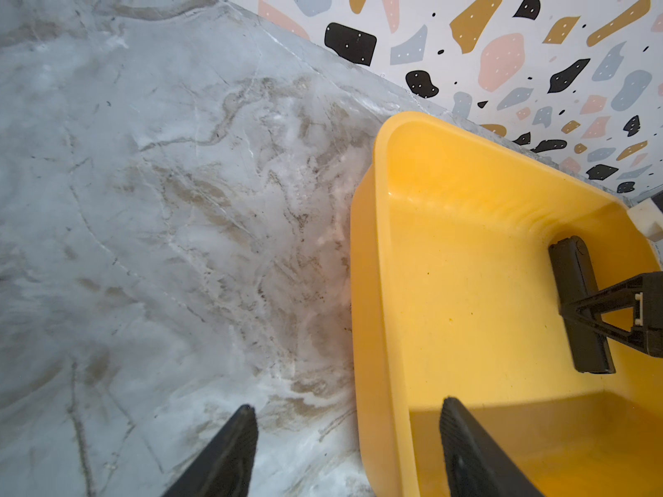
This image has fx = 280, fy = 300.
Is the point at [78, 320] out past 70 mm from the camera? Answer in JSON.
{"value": true}

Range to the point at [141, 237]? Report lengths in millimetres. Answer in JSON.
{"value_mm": 169}

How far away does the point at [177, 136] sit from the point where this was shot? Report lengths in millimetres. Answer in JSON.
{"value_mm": 199}

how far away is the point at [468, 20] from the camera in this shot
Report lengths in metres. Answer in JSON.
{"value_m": 0.283}

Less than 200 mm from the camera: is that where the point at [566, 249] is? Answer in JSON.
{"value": false}

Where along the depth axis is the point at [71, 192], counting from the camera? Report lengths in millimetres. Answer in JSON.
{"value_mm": 164}

